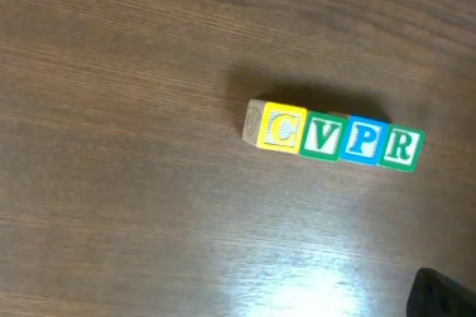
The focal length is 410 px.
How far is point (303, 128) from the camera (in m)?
0.266
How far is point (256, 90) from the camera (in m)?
0.287
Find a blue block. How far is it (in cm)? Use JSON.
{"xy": [366, 131], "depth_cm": 27.4}
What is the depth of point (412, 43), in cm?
30.2
